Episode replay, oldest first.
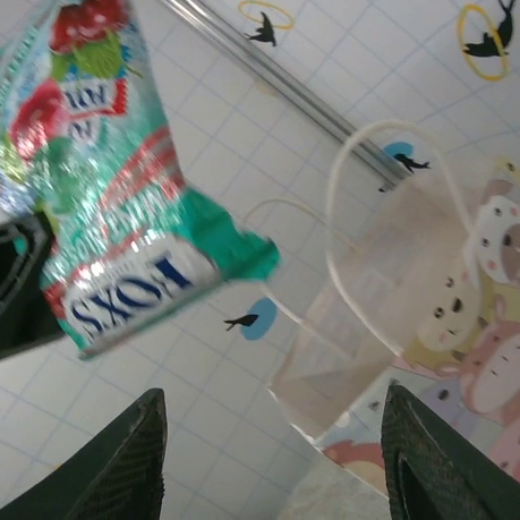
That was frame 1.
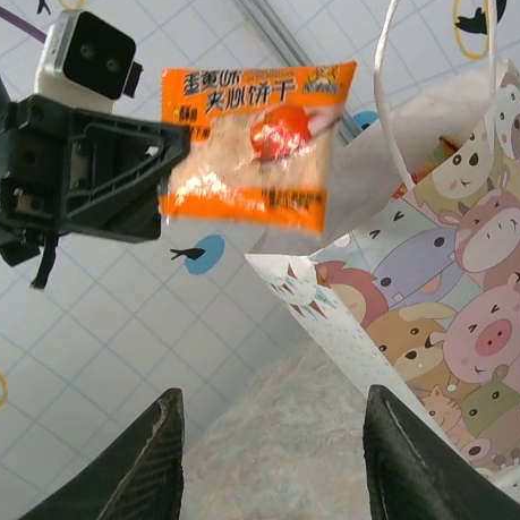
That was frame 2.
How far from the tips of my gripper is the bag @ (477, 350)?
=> 220 millimetres
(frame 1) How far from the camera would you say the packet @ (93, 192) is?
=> 181 millimetres
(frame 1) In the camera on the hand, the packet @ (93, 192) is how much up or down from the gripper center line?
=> 14 millimetres up
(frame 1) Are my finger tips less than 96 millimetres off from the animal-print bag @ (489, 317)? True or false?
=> false
